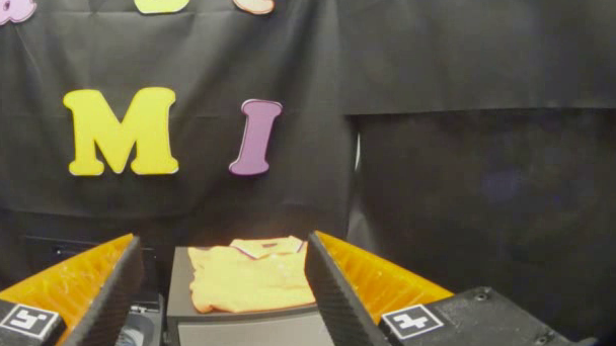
Give the depth of point (x=153, y=212) relative to the camera.
1003 millimetres

Report the depth value at point (x=161, y=45).
886 millimetres

In the actual world, point (x=53, y=227) is how far from point (x=127, y=16)?
883 millimetres

Does the camera see point (x=247, y=133) from a shorter distance than point (x=471, y=48)?
nope

